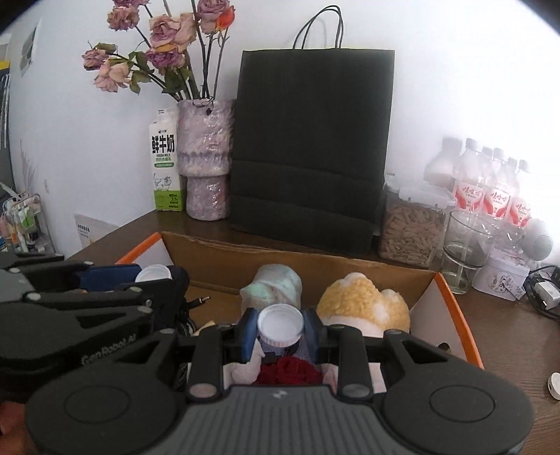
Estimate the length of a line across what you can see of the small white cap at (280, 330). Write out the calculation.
Physical span ≈ 2.4 cm
Edge pixels: (280, 303), (280, 347)
Span in the image = 347 − 303 = 44 px
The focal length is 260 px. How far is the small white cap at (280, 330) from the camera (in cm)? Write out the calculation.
Depth = focal length × physical span / span in the image = 260 × 2.4 / 44 = 14.2 cm
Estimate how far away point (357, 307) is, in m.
0.194
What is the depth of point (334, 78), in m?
0.313
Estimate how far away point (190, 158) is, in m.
0.434
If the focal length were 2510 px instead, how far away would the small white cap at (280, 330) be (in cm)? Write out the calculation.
Depth = focal length × physical span / span in the image = 2510 × 2.4 / 44 = 136.9 cm
